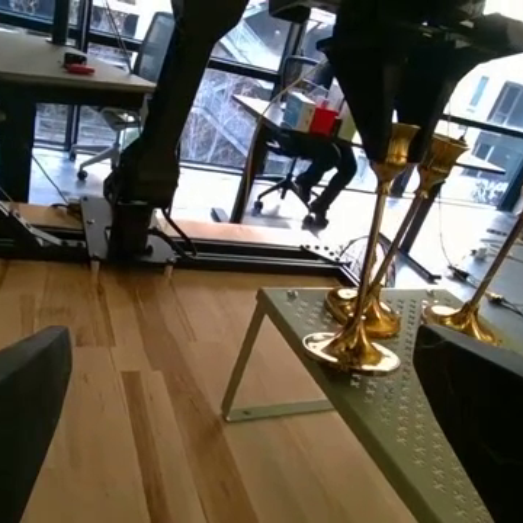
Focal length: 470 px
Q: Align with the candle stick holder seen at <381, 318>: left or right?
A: The candle stick holder seen at <381, 318> is positioned to the gripper's right.
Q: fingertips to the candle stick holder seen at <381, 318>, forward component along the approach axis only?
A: Measured along the approach axis, the fingertips are short of the candle stick holder seen at <381, 318> by 26.3 centimeters.
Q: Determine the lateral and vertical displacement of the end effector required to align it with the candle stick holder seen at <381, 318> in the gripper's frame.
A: To center the candle stick holder seen at <381, 318> on the tool axis, the gripper moves 13.7 centimeters to the right and 13.2 centimeters down.
